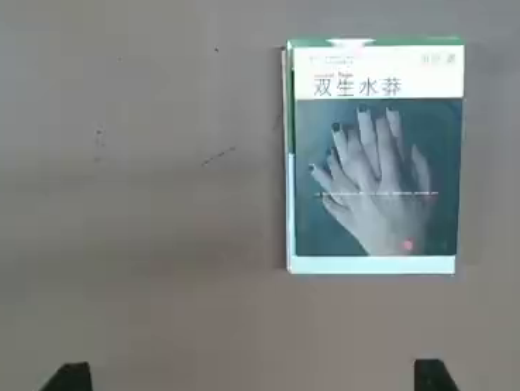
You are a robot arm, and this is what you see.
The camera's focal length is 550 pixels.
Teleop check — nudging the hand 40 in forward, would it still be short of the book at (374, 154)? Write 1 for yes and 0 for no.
0

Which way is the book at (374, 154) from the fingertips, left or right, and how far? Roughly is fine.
9 cm right, approximately.

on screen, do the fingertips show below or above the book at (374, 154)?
The fingertips appear below the book at (374, 154) in the image.

